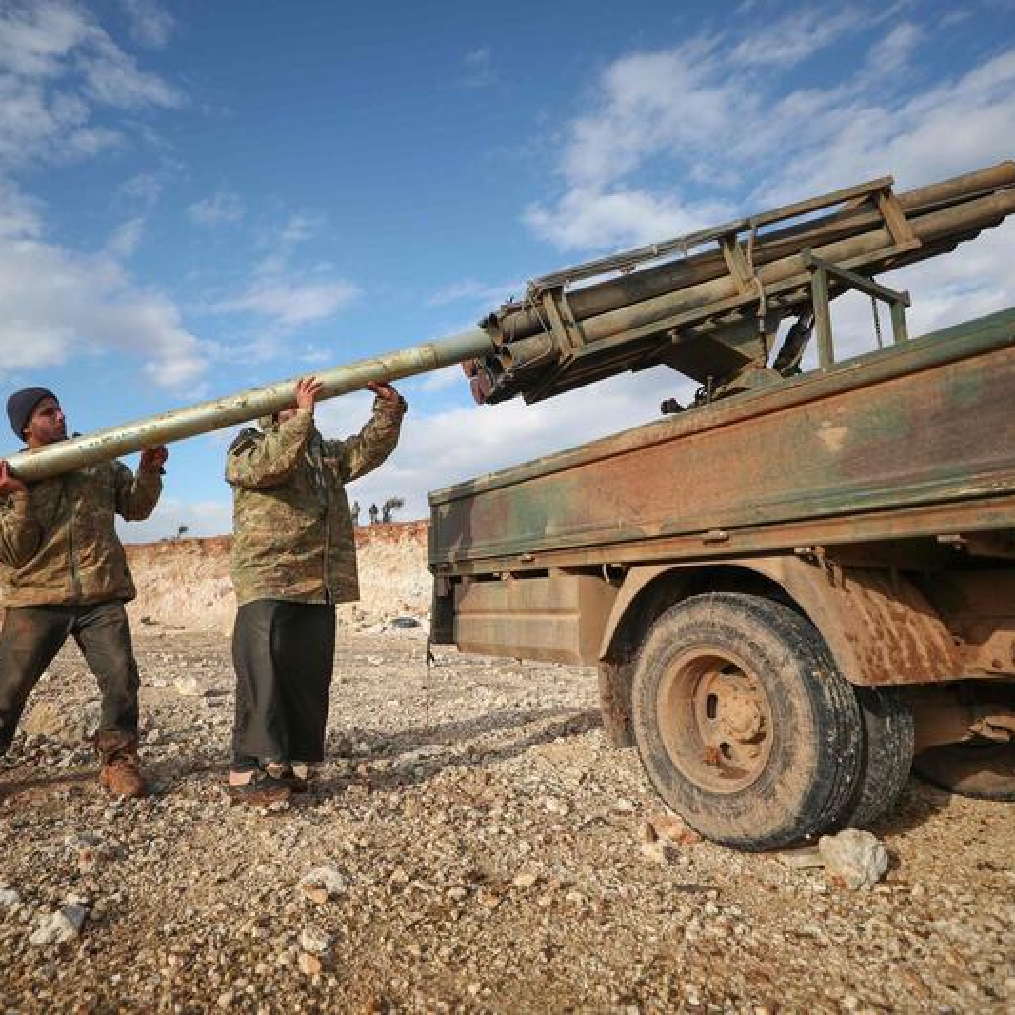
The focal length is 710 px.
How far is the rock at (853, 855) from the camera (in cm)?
233.6
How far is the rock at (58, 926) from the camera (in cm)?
210.9
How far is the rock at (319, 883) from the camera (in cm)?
240.8
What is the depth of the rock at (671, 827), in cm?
286.5
